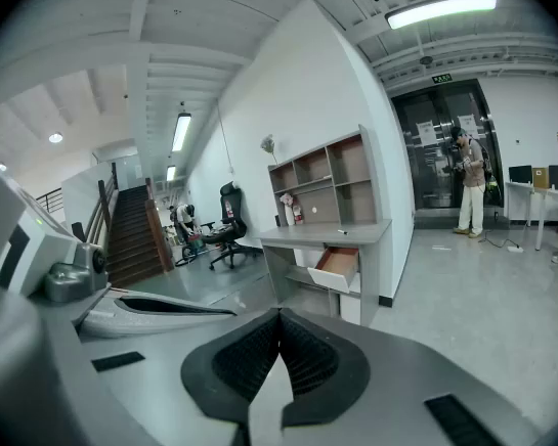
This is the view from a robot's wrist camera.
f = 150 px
Which is nearer in depth, point (170, 231) or point (290, 237)?
Answer:
point (290, 237)
Which is closest to the camera between point (218, 314) and the drawer @ (339, 266)?
Answer:
point (218, 314)
what depth is point (393, 140) at
Answer:
125.1 cm
From this vantage point, how far off is point (225, 261)?
Answer:
229.7 cm
Estimate how far from the lens point (379, 307) is.
Answer:
101.0 cm
Point (310, 241) is how far from the camera?
Answer:
84.1 cm
